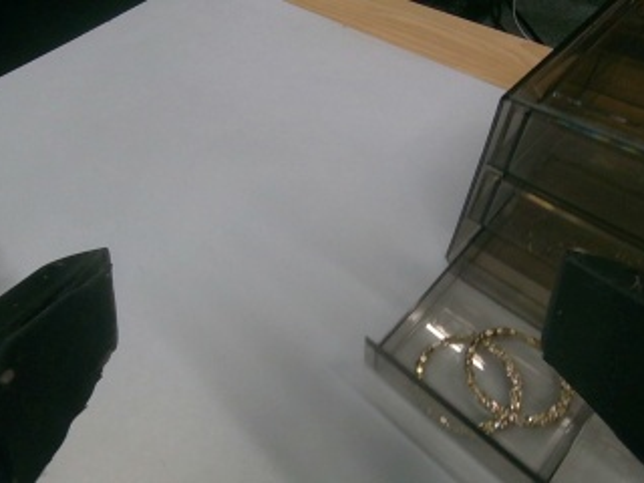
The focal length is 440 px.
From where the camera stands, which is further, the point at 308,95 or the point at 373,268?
the point at 308,95

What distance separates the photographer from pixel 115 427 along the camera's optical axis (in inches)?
7.61

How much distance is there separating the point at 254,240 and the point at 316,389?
0.093m

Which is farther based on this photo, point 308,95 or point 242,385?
point 308,95

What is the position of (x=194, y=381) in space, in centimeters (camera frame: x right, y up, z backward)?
(-6.2, -6.7, -20.5)

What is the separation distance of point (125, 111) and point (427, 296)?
26.8 cm

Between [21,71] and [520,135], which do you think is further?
[21,71]

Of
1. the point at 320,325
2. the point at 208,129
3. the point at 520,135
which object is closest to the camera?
the point at 520,135

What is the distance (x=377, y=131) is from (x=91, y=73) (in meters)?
0.259

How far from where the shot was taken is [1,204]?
0.279 meters

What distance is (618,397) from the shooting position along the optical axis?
0.244 feet

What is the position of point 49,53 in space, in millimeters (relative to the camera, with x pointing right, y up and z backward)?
(-258, 179, -390)

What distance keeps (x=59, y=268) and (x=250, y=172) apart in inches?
8.58

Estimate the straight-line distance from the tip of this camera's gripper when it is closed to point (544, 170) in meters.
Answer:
0.102

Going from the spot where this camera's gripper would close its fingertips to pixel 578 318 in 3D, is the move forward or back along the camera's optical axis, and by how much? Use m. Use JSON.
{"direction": "back", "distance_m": 0.030}

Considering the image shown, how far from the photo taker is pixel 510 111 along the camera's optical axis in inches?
6.20

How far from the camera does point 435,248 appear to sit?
0.803 ft

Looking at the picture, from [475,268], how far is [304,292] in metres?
0.089

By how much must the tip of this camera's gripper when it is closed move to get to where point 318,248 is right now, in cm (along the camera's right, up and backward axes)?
(-0.1, 0.2, -13.5)

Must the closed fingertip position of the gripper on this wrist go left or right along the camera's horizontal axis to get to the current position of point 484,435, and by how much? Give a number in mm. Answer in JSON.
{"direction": "right", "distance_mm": 59}

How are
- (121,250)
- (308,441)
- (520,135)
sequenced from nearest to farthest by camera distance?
1. (520,135)
2. (308,441)
3. (121,250)

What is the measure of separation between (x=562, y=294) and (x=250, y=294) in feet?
0.553

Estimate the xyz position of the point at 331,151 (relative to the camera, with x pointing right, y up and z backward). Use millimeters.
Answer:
(5, 59, -292)

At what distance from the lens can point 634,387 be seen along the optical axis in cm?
7.2

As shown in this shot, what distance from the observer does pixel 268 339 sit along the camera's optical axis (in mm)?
217

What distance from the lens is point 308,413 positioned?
196mm

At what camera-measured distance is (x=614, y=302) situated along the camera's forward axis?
0.252 feet
